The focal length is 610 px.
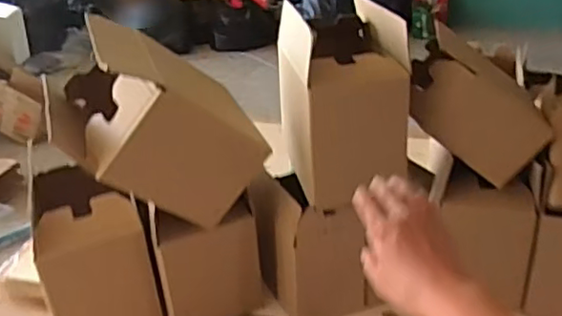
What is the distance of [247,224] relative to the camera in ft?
2.669

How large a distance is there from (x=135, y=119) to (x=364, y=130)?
276mm

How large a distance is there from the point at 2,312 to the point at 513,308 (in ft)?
2.364

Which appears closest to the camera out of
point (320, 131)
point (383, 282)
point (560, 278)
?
point (383, 282)

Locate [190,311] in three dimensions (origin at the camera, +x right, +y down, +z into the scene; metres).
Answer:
(-0.119, 0.204, 0.825)

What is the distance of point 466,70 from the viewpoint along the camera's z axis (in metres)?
0.755

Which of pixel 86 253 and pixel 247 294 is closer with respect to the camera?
pixel 86 253

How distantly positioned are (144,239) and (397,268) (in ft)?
1.349

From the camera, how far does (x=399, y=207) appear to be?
1.682ft

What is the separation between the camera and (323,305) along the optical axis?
0.825 meters

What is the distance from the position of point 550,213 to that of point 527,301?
13.9 centimetres

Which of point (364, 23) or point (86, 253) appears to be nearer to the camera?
point (86, 253)

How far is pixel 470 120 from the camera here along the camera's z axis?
30.75 inches

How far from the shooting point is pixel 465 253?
0.860m

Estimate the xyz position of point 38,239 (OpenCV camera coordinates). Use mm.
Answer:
(-285, 96, 746)

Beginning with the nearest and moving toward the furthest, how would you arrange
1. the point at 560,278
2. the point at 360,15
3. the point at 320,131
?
the point at 320,131, the point at 560,278, the point at 360,15

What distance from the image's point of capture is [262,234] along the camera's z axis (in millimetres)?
907

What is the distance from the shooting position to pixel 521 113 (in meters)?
0.765

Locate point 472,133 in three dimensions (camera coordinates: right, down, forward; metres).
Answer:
(0.252, -0.033, 0.786)

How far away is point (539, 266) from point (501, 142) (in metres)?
0.185

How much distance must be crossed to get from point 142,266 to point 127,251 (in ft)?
0.104

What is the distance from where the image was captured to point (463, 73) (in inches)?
29.84
